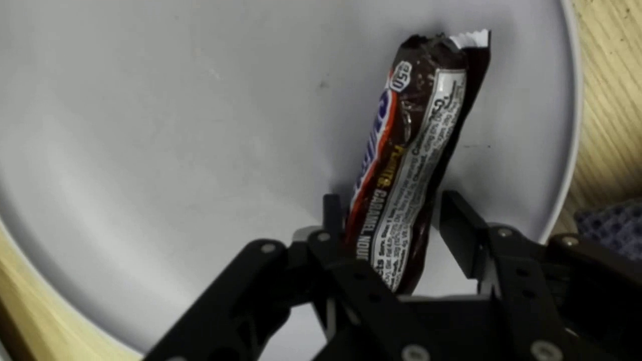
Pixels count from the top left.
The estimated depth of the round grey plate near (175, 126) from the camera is 0.170 metres.
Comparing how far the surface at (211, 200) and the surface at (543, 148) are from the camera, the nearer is the surface at (543, 148).
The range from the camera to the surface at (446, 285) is 0.178 metres.
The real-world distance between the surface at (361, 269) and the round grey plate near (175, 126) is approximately 0.117 metres.
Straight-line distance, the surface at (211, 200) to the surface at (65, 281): 0.095 metres.
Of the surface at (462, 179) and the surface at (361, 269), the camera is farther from the surface at (462, 179).
